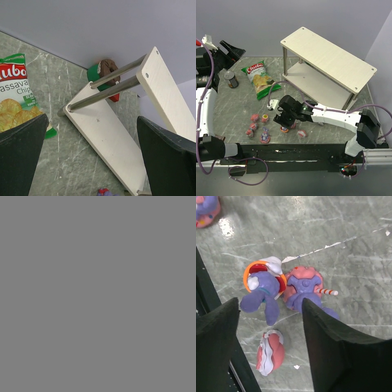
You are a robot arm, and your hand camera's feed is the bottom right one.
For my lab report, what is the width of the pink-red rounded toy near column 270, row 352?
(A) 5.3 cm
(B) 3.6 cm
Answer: (B)
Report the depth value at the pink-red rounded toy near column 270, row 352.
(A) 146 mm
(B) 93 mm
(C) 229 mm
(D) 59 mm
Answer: (C)
